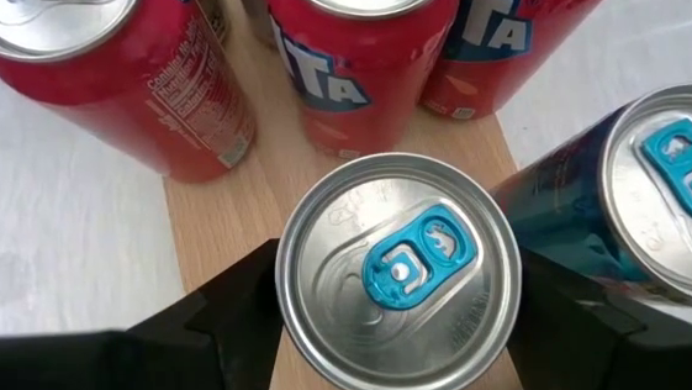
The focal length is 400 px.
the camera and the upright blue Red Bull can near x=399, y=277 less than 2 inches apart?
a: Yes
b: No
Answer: b
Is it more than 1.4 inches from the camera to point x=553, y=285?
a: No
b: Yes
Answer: b
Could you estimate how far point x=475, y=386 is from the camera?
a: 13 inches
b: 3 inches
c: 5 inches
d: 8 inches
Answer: d
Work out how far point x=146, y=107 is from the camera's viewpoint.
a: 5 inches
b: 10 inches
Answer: a
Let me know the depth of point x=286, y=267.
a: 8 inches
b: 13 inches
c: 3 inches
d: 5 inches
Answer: c
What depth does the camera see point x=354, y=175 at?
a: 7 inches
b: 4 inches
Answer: b
